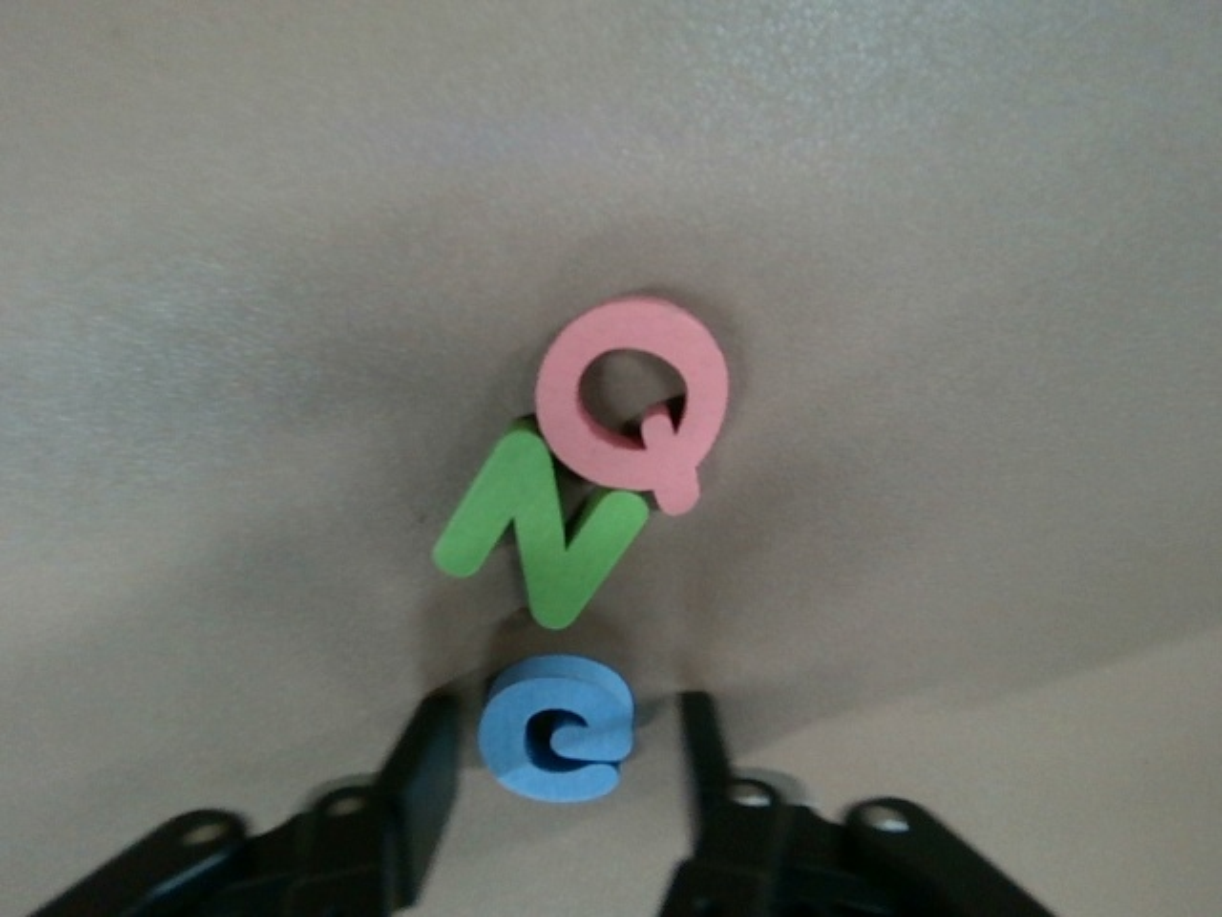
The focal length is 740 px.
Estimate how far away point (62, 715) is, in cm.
15.7
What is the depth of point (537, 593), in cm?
14.1
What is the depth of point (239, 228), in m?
0.12
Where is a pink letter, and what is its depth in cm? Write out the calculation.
Location: (659, 463)
Opposite edges: (598, 481), (673, 304)
Apparent size = √((673 − 598)² + (481 − 304)²) = 192 px
Physical size ≈ 3.4 cm
Depth = focal length × physical size / apparent size = 740 × 3.4 / 192 = 13.1 cm
